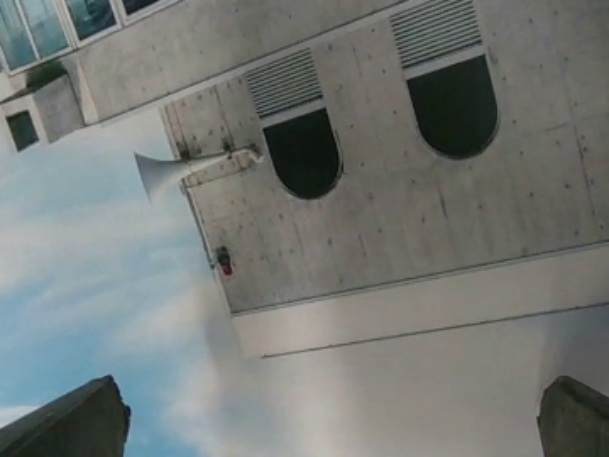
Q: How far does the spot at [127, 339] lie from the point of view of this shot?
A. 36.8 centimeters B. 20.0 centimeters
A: B
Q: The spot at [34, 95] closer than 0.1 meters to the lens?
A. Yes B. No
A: B
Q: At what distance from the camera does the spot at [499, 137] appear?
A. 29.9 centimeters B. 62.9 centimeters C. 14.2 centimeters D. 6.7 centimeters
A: C
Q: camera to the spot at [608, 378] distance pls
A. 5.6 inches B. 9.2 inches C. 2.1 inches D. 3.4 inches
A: A
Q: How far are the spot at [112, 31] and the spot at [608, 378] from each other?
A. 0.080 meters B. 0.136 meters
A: B
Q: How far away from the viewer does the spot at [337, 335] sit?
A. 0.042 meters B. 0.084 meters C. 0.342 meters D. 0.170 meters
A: D
